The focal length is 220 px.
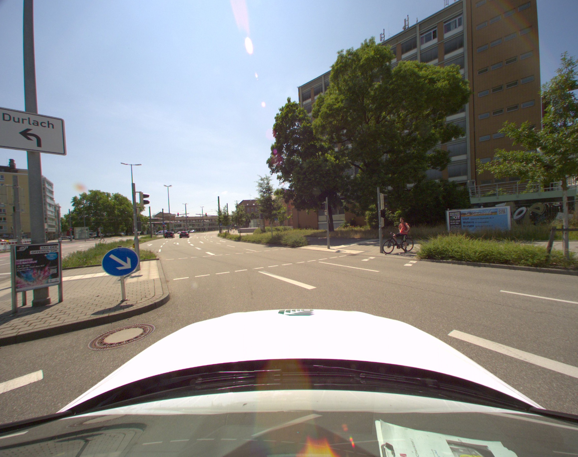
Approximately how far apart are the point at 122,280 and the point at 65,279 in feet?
7.86

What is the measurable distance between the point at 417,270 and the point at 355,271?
202 cm

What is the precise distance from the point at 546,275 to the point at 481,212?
10.9m

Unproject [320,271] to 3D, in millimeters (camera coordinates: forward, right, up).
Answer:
(7588, 978, -1542)

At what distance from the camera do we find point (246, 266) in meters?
9.13

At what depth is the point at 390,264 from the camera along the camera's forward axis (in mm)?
8441

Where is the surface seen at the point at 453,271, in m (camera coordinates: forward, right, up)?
(6.91, 5.12, -1.39)

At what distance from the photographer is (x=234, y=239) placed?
3250 centimetres

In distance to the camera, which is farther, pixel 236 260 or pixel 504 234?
pixel 504 234

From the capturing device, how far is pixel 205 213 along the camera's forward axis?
59197 mm

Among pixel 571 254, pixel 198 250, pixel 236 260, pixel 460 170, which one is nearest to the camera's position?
pixel 571 254

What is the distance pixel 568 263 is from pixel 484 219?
9580 millimetres

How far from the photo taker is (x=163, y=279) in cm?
646

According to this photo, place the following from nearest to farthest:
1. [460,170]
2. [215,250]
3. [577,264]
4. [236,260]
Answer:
[577,264]
[236,260]
[215,250]
[460,170]

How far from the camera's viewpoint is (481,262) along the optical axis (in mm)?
7718

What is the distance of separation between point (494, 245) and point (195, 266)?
463 inches

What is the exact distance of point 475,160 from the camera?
7968 mm

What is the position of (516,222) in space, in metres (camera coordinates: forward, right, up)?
(14.45, 14.94, 0.34)

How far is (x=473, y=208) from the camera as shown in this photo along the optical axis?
1522 cm

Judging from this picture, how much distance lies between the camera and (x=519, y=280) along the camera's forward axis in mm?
5604

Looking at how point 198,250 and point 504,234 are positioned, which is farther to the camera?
point 198,250

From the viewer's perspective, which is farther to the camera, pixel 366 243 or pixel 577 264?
pixel 366 243

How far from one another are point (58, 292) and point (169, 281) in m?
2.30
